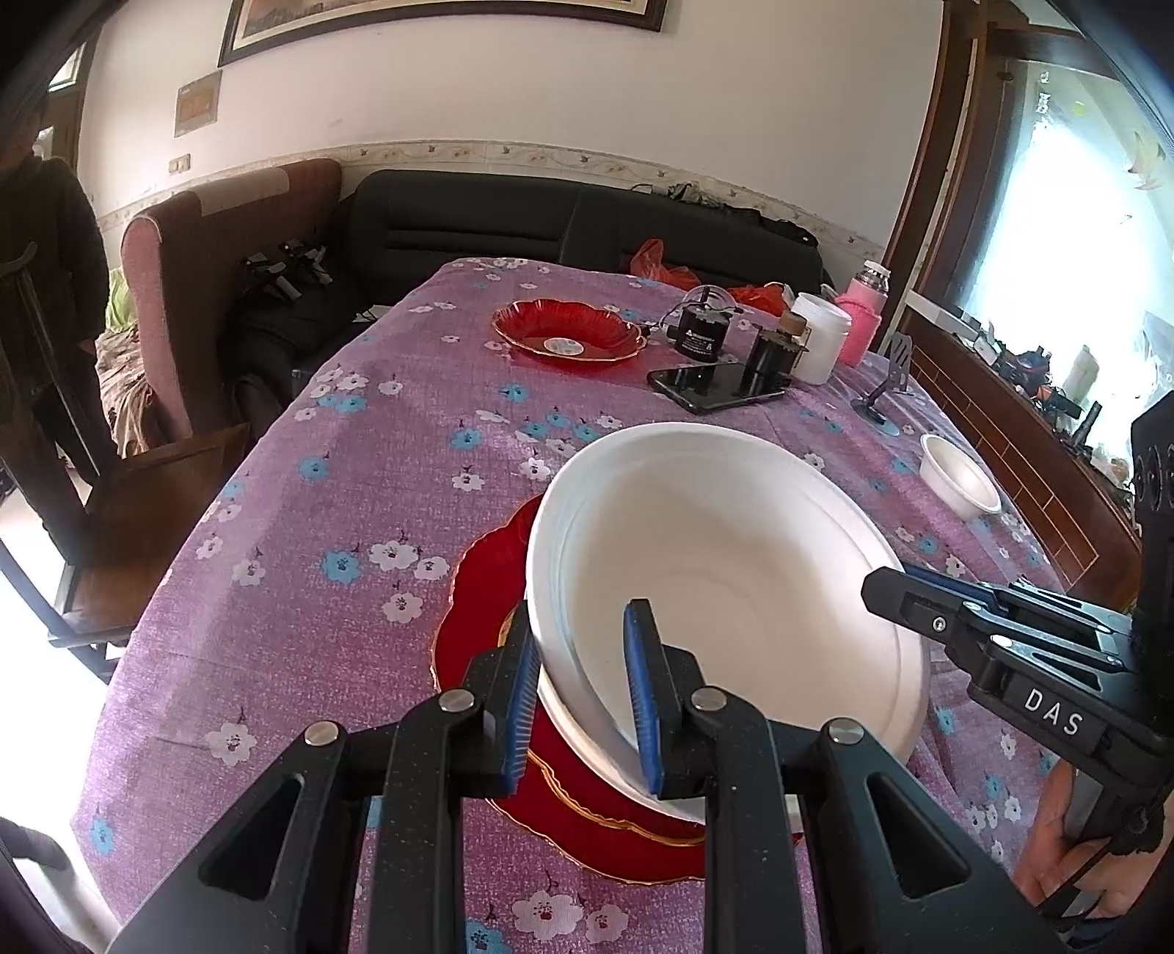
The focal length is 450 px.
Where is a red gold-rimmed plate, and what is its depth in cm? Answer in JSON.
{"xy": [544, 326], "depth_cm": 48.6}
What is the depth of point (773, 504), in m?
0.17
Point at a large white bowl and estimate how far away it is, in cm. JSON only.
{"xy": [752, 558], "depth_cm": 17.4}
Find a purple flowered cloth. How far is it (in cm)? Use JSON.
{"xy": [303, 601], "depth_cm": 19.6}
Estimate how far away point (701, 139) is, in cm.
128.7
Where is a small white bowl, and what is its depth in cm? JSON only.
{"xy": [943, 478], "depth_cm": 36.6}
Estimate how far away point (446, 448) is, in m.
0.31
